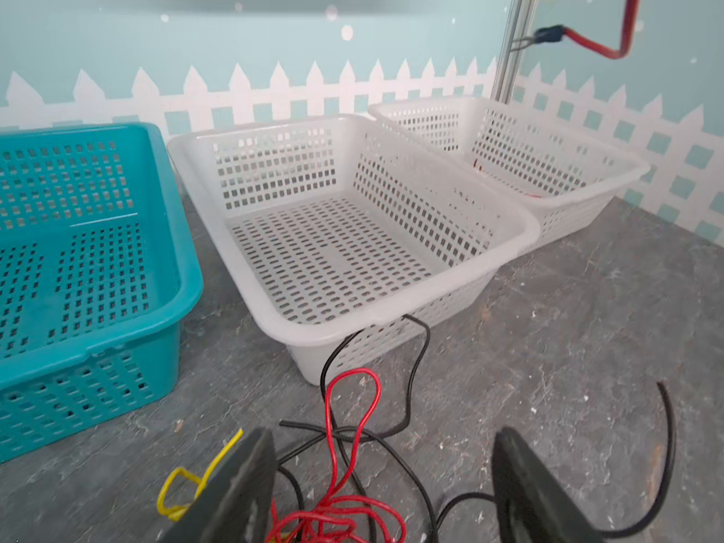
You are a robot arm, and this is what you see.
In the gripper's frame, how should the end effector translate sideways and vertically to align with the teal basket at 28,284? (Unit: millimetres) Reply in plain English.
To line the gripper up with the teal basket at 28,284 in its own frame, it should move 350mm to the left and 112mm down.
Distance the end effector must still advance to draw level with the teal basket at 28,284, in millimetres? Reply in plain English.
Projected onto the approach axis, the distance from the fingertips to the teal basket at 28,284 comes to 251mm.
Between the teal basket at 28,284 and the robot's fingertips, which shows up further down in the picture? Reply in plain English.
In the picture, the robot's fingertips appear further down.
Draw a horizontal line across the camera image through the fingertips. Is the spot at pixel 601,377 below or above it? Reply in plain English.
In the camera image, the spot at pixel 601,377 is above the fingertips.
